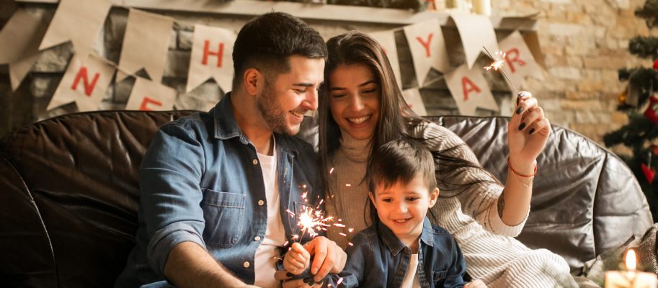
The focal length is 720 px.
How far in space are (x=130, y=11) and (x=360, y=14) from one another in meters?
1.16

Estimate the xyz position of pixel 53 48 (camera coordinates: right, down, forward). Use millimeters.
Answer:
(-1307, -454, 3485)

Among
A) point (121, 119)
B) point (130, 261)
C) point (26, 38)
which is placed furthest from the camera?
point (26, 38)

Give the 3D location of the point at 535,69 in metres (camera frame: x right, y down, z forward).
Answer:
(1.15, -0.42, 4.01)

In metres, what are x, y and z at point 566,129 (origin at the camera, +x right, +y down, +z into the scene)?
(0.86, -0.05, 2.59)

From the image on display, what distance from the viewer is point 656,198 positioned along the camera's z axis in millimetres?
3610

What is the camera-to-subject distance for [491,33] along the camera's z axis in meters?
3.89

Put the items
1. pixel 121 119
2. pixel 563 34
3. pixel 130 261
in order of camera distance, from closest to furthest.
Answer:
pixel 130 261 < pixel 121 119 < pixel 563 34

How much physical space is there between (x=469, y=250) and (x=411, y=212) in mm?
325

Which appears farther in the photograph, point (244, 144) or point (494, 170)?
point (494, 170)

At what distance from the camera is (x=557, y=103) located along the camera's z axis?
4707mm

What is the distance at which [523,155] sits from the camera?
72.1 inches

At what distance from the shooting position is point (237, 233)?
1.80m

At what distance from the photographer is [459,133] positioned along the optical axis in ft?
8.13

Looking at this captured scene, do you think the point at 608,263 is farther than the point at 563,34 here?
No

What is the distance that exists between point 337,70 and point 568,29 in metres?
3.14

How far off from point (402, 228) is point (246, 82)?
0.56 metres

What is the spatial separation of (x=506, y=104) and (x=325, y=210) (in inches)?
91.9

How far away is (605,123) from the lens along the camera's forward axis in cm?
483

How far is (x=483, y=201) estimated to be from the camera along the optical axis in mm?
2004

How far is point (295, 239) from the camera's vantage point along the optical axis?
1.88 metres

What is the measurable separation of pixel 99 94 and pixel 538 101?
2734 mm

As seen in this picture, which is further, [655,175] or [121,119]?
[655,175]
